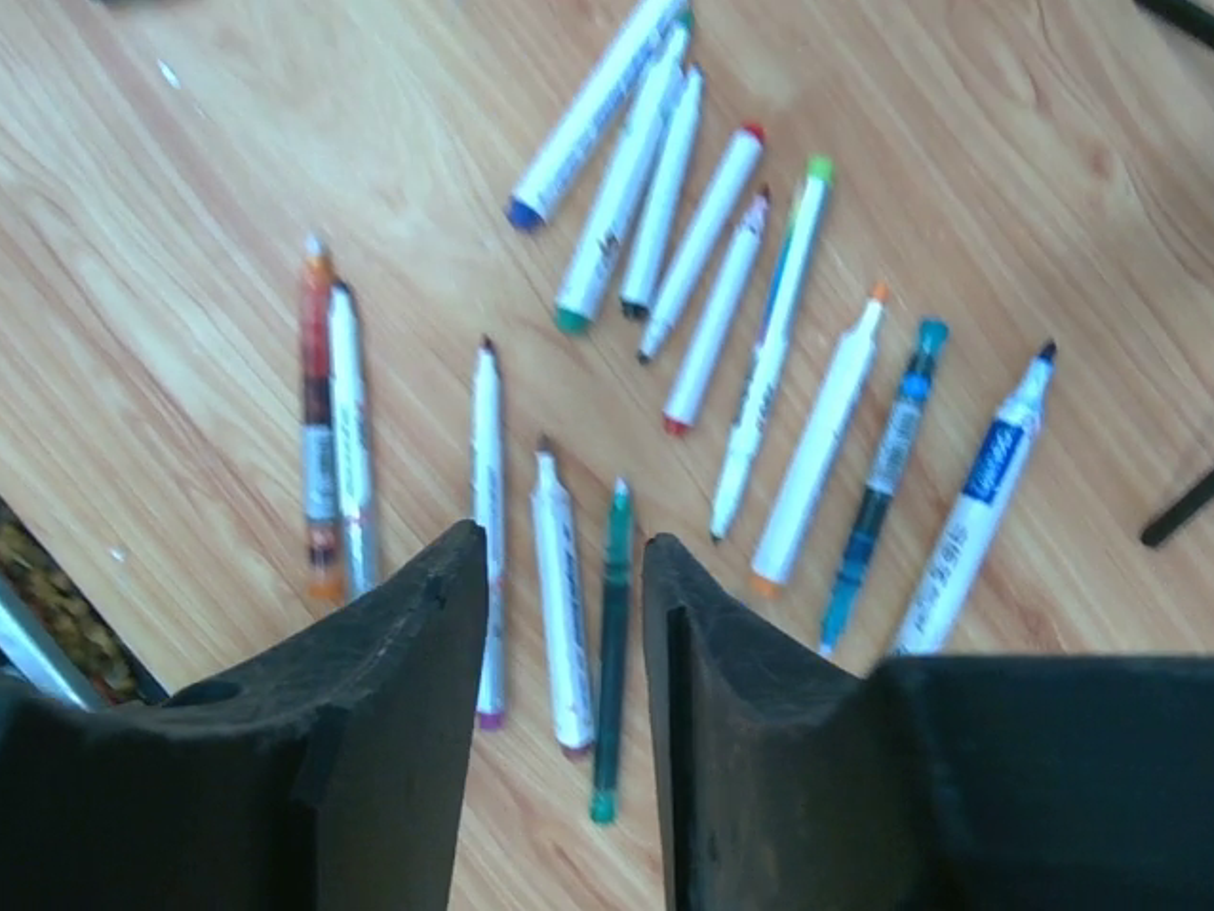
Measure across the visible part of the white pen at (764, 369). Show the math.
Physical size ≈ 13.2 cm
Opposite edges: (717, 541), (824, 156)
Apparent size = sqrt((824 - 717)^2 + (541 - 156)^2) = 400 px
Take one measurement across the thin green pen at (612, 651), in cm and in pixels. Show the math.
Physical size ≈ 11.9 cm
Opposite edges: (603, 822), (622, 480)
Apparent size = sqrt((622 - 603)^2 + (822 - 480)^2) = 343 px
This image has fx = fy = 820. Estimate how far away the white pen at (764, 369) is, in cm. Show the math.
Distance from the camera = focal length * physical size / apparent size = 820 * 13.2 / 400 = 27.1 cm
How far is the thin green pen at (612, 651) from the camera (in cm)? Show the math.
Distance from the camera = focal length * physical size / apparent size = 820 * 11.9 / 343 = 28.4 cm
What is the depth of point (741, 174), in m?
0.27
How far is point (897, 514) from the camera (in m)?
0.28
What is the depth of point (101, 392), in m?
0.28
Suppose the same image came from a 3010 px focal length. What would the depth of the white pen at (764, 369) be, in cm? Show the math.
Distance from the camera = focal length * physical size / apparent size = 3010 * 13.2 / 400 = 99.3 cm
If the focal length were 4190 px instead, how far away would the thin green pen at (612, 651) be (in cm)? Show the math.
Distance from the camera = focal length * physical size / apparent size = 4190 * 11.9 / 343 = 145.4 cm
